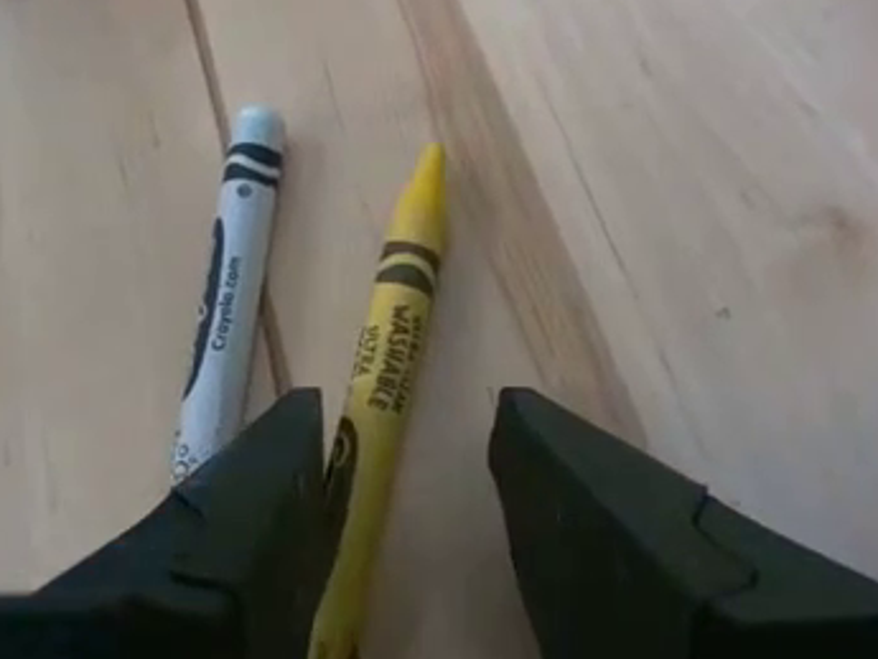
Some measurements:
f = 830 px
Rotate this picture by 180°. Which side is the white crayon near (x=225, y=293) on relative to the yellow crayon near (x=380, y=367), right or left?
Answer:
right
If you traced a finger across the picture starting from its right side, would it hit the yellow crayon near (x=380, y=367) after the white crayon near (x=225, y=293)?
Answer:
no
